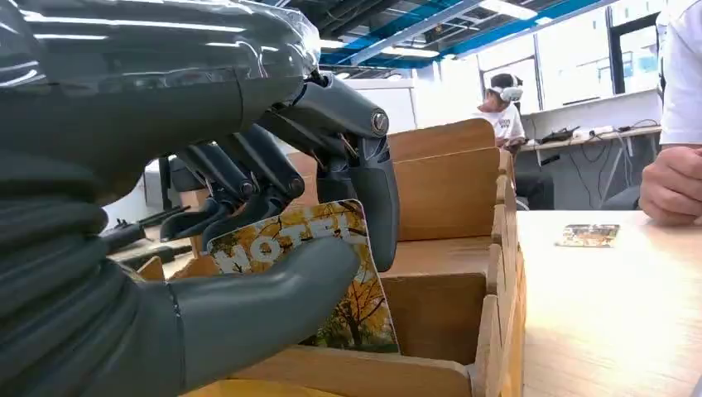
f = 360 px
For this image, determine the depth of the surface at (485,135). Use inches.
About 9.5in from the camera.
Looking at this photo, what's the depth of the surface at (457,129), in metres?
Roughly 0.253m.
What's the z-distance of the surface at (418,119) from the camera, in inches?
Close to 25.5in.
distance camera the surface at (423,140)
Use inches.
About 10.6in from the camera.
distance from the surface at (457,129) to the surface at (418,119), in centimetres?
I'd say 41.0cm.
